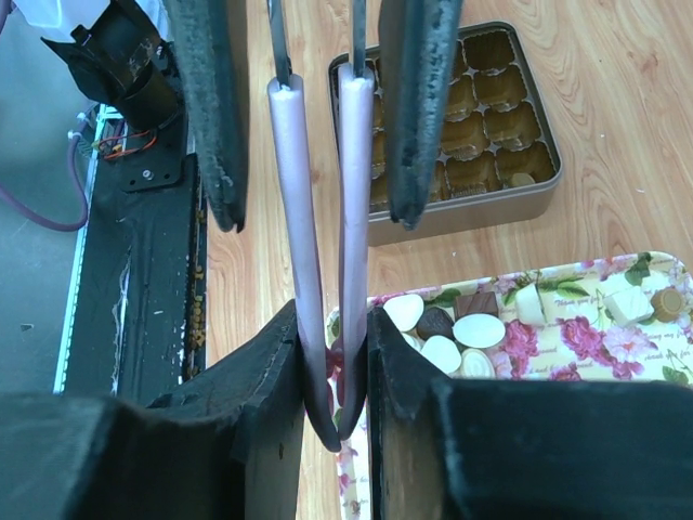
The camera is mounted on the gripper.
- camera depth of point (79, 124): 556 mm
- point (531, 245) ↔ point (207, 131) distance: 382 mm
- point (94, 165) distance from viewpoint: 532 mm
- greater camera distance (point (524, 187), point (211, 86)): point (524, 187)
